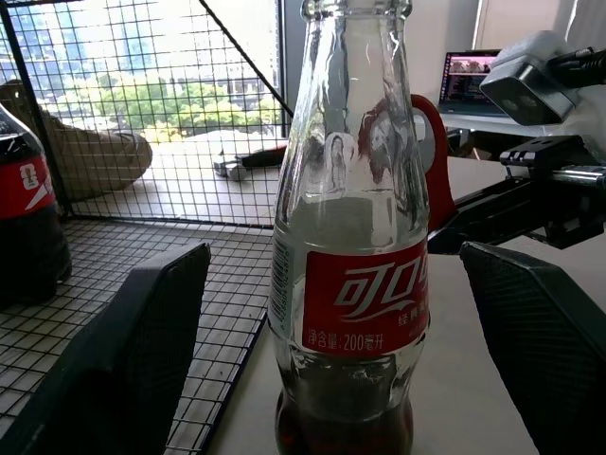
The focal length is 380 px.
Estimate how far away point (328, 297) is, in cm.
11.1
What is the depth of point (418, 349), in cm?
12.6
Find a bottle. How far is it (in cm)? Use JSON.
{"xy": [348, 247], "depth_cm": 10.7}
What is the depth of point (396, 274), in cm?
11.0
